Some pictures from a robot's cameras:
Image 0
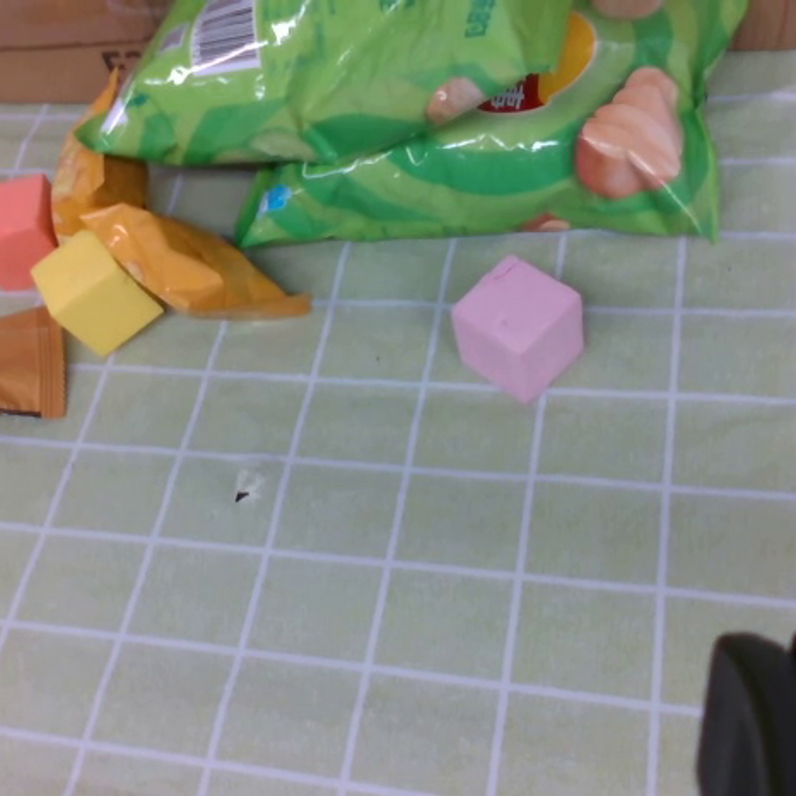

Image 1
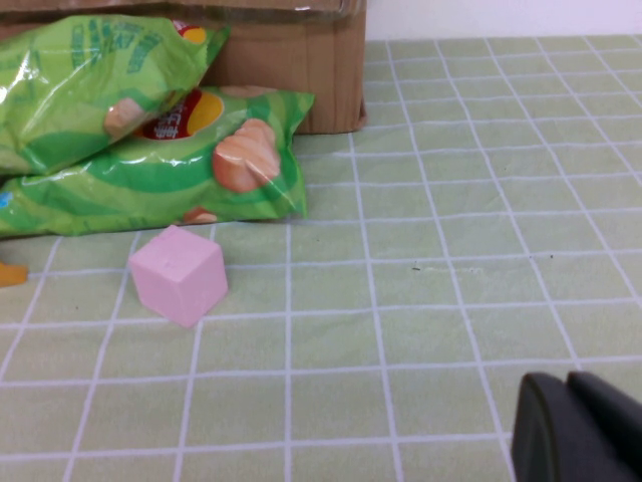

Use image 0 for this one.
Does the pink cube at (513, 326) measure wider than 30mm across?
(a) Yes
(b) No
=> a
